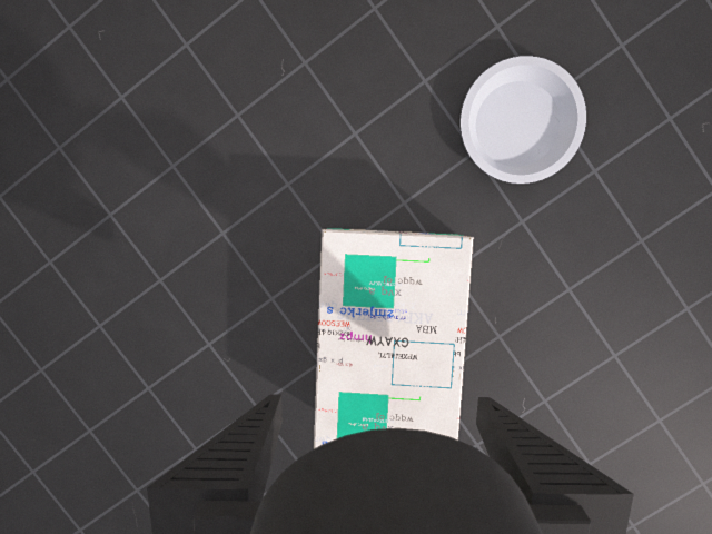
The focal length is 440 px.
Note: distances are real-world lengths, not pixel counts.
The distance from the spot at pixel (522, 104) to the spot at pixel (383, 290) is 11.4 cm.
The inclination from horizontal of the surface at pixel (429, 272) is 0°.
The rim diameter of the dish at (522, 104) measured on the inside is 5.0 cm.
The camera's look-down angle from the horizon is 83°.
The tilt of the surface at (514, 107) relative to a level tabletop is 0°.
